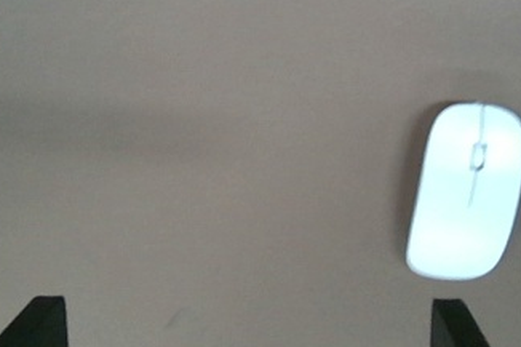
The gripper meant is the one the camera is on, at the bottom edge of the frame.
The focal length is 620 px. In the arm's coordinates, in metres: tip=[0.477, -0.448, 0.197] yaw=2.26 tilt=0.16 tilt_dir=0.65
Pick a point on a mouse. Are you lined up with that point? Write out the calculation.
Mouse: at (467, 189)
Spot straight below the gripper: (272, 118)
Error right in the picture ≈ 0.111 m
Error up in the picture ≈ -0.037 m
Picture right, in the arm's axes = (cos(yaw), sin(yaw)) = (cos(2.26), sin(2.26)) = (-0.636, 0.772)
Picture up, in the arm's axes = (-sin(yaw), cos(yaw)) = (-0.772, -0.636)
Move = error right × picture right + error up × picture up = 0.111 × (-0.636, 0.772) + (-0.037) × (-0.772, -0.636) = (-0.042, 0.109) m
Target = tip + move = (0.477, -0.448) + (-0.042, 0.109) = (0.435, -0.339) m
Distance to move = √((-0.042)² + 0.109²) = 0.117 m
Lined up (within 0.02 m)? 0.117 ≥ 0.02, so no
